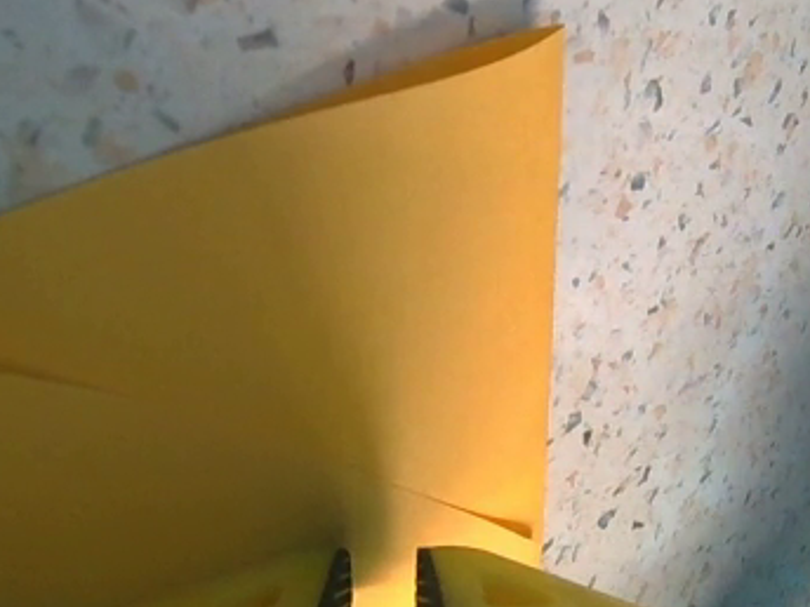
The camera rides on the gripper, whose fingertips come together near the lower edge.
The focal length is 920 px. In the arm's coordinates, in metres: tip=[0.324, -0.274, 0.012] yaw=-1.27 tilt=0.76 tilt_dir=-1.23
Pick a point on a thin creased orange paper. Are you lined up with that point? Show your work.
Thin creased orange paper: at (267, 337)
Spot straight below the gripper: (349, 566)
Error right in the picture ≈ -0.009 m
Error up in the picture ≈ 0.032 m
Picture right, in the arm's axes = (cos(yaw), sin(yaw)) = (cos(-1.27), sin(-1.27)) = (0.296, -0.955)
Picture up, in the arm's axes = (-sin(yaw), cos(yaw)) = (0.955, 0.296)
Move = error right × picture right + error up × picture up = -0.009 × (0.296, -0.955) + 0.032 × (0.955, 0.296) = (0.028, 0.018) m
Target = tip + move = (0.324, -0.274) + (0.028, 0.018) = (0.352, -0.256) m
Distance to move = √(0.028² + 0.018²) = 0.033 m
Lined up (within 0.02 m)? 0.033 ≥ 0.02, so no
